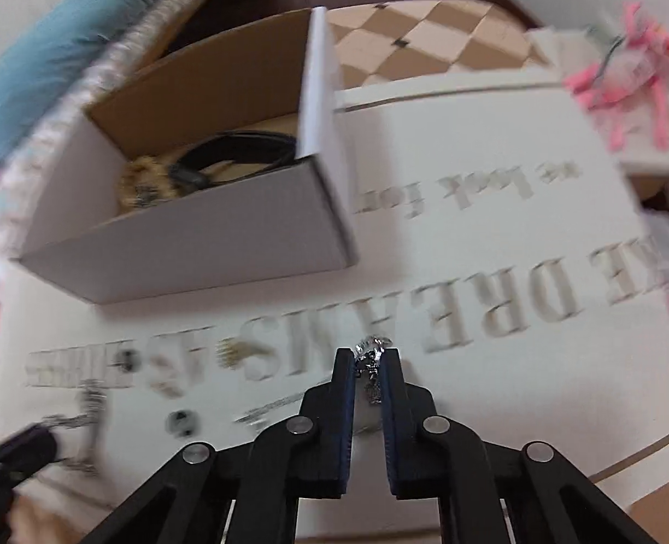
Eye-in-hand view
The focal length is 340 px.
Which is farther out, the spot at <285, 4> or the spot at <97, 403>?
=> the spot at <285, 4>
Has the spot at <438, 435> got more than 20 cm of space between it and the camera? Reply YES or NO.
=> NO
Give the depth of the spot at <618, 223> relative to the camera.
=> 12.8 cm
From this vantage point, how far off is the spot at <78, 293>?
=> 16.3 cm
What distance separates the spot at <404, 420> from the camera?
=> 7.9 cm
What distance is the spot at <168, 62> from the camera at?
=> 15.4 cm
